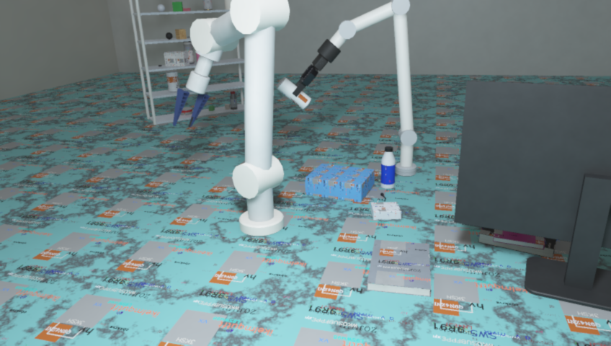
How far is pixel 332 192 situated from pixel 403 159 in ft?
1.169

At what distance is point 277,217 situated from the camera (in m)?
1.399

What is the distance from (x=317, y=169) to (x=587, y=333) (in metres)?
0.994

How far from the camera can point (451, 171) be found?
71.69 inches

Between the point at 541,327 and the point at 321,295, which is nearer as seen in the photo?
the point at 541,327

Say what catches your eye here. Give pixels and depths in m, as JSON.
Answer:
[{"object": "bottle", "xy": [387, 169], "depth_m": 1.647}, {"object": "can", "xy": [290, 89], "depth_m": 1.698}, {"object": "book", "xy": [400, 268], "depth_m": 1.139}, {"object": "box", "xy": [385, 210], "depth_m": 1.434}]

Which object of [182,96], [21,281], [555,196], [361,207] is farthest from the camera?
[361,207]

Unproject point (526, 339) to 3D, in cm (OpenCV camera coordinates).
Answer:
(44.2, 33.4, 91.9)

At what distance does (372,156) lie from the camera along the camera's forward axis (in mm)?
2018

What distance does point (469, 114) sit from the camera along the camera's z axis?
1064mm

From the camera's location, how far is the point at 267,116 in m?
1.258

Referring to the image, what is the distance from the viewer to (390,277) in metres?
1.102

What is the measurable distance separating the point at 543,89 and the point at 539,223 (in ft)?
1.024

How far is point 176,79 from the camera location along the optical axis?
2746 mm

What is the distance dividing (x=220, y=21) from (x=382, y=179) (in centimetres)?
78.6

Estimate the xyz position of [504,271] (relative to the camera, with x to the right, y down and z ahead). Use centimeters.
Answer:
(49.7, 24.6, 114.9)

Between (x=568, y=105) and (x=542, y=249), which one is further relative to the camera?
(x=542, y=249)

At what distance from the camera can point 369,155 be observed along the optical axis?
203.8cm
